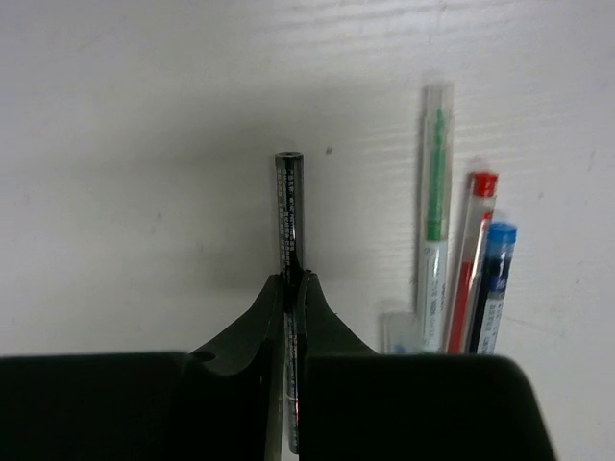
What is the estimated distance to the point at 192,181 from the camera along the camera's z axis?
5.48 inches

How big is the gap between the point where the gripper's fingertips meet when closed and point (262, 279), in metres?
0.01

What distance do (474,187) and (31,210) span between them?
16.7 cm

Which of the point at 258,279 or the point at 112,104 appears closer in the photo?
the point at 112,104

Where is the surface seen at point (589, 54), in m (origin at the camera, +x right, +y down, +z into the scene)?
(0.088, -0.057, 0.119)

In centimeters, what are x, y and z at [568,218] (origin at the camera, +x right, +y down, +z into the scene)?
(9.6, -0.5, 13.9)

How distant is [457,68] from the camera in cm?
12.1

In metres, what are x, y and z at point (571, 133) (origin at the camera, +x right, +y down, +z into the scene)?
(0.089, -0.034, 0.128)

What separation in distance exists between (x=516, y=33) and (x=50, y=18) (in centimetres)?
14.7

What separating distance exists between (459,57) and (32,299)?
0.632ft

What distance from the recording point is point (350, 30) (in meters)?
0.12

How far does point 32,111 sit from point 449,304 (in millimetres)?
170

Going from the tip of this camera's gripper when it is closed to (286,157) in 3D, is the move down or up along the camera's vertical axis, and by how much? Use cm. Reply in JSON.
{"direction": "up", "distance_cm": 4.5}

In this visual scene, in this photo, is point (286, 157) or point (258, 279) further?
point (258, 279)

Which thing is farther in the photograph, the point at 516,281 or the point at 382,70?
the point at 516,281

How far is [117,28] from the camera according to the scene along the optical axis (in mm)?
120

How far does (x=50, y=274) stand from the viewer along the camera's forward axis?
157 millimetres

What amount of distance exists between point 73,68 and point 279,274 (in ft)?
0.33

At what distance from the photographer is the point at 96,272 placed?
0.16 m

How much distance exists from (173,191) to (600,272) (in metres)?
0.17

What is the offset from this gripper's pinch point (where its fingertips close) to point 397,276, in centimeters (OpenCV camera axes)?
(4.0, -0.2, 0.2)

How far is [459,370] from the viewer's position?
32 mm

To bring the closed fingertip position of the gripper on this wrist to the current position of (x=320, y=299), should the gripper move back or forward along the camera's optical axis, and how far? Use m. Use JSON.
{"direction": "back", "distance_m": 0.035}

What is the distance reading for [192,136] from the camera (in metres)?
0.13

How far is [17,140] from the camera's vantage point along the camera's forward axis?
136 mm
